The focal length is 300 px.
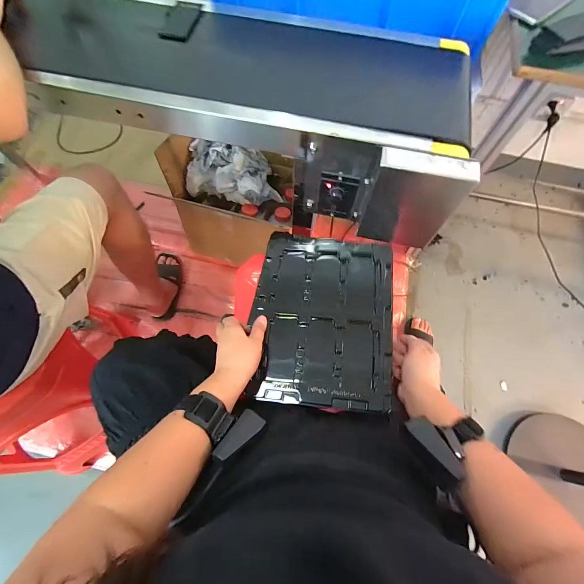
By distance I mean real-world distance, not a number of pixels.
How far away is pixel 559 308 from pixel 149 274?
4.811ft

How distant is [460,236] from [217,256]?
985mm

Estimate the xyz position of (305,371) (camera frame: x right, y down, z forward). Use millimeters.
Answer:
(20, 122, 464)

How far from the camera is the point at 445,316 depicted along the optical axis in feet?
3.69

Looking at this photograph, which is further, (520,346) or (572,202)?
(572,202)

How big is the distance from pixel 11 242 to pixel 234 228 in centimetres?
61.1

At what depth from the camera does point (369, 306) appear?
1.622 ft

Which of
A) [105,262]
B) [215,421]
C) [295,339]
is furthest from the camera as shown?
[105,262]

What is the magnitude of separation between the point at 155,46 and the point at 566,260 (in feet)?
5.02

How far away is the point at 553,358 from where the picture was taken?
1087 millimetres

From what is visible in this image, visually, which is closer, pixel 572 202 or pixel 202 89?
pixel 202 89

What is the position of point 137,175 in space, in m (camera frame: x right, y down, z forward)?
(-0.740, -0.558, 1.453)

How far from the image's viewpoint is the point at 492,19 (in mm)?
542

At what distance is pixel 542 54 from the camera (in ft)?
1.65

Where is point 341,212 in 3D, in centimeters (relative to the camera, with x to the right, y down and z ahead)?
(8.8, -14.0, 53.5)

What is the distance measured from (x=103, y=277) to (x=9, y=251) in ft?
1.90

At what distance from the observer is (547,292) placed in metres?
1.14

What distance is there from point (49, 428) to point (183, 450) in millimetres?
963

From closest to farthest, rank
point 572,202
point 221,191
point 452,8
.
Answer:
point 452,8, point 221,191, point 572,202

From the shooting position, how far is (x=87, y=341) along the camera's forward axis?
3.364ft

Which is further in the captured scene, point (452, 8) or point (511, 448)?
point (511, 448)

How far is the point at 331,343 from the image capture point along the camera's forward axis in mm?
480

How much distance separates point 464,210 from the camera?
128.3 cm
